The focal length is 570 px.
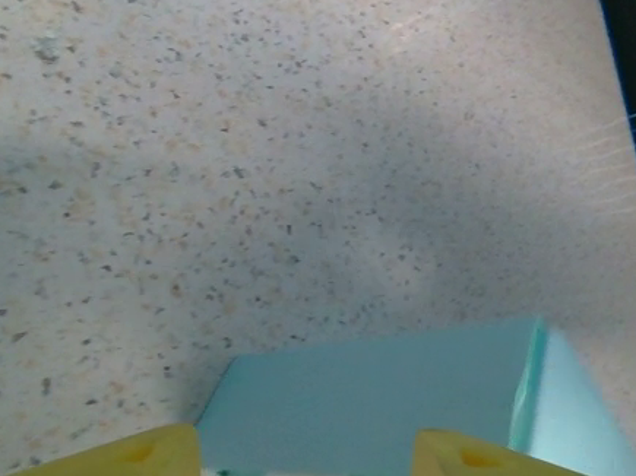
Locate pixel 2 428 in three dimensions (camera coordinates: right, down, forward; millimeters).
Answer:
(-75, 45, 130)

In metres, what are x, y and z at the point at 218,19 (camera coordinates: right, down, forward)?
(-0.038, -0.083, 0.215)

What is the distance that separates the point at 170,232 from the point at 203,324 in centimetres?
3.1

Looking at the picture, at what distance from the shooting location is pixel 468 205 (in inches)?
12.86

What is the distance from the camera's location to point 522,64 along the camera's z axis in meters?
0.444

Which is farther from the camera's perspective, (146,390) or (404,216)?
(404,216)

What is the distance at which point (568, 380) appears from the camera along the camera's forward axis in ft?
0.386

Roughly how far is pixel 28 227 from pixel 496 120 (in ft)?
1.035

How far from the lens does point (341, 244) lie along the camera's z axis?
0.778 ft

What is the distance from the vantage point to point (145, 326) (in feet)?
0.538

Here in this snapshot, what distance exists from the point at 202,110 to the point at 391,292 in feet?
0.376

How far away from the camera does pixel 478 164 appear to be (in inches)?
13.76

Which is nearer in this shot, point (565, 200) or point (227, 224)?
point (227, 224)

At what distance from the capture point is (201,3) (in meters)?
0.210

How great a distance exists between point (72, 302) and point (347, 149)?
143 millimetres

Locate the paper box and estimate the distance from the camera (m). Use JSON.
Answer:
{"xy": [386, 402], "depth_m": 0.125}

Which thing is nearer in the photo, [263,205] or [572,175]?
[263,205]

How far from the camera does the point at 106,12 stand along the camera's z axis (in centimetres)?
17.9
